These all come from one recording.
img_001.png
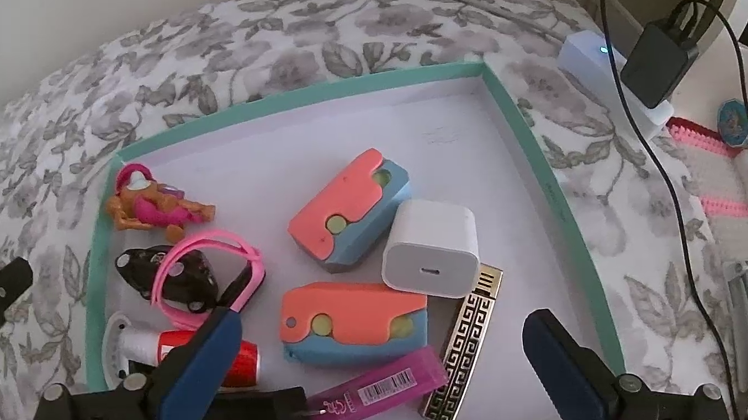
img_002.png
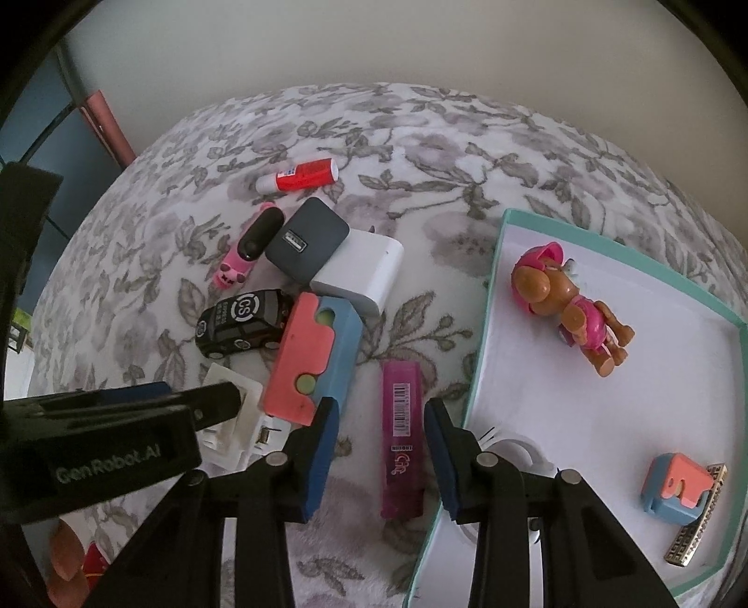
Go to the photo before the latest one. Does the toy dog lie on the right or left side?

left

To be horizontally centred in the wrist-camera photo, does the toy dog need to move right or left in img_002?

left

